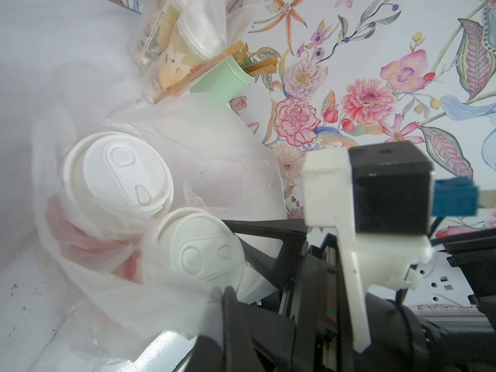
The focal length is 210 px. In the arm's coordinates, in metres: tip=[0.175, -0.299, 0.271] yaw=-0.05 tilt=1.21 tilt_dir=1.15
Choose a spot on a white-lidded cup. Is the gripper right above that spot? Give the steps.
White-lidded cup: at (116, 174)
Where the gripper would land: (76, 319)
Offset right in the image ≈ -0.046 m (measured parallel to the ground, though from here the point appears right of the landing spot)
Offset up in the image ≈ 0.077 m
Image right, in the arm's axes = (cos(yaw), sin(yaw)) = (cos(-0.05), sin(-0.05)) = (0.999, -0.050)
Image up, in the arm's axes = (-sin(yaw), cos(yaw)) = (0.050, 0.999)
Move = offset right × image right + offset up × image up = -0.046 × (0.999, -0.050) + 0.077 × (0.050, 0.999) = (-0.042, 0.079) m
Target = tip + move = (0.175, -0.299) + (-0.042, 0.079) = (0.133, -0.220) m
Length of the move = √((-0.042)² + 0.079²) = 0.089 m
Lined up (within 0.02 m)? 0.089 ≥ 0.02, so no
